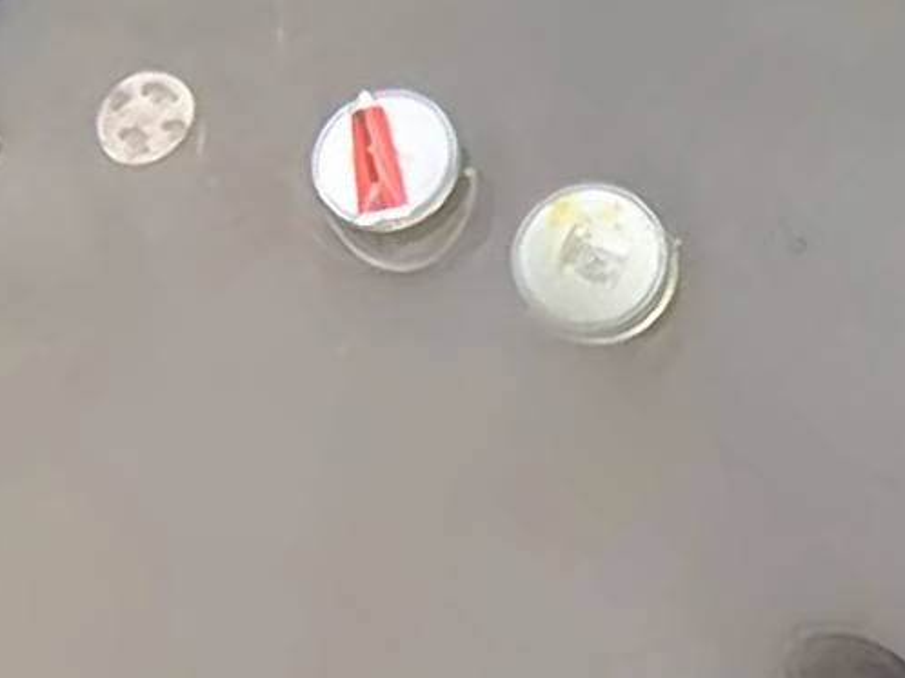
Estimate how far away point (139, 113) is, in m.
1.718
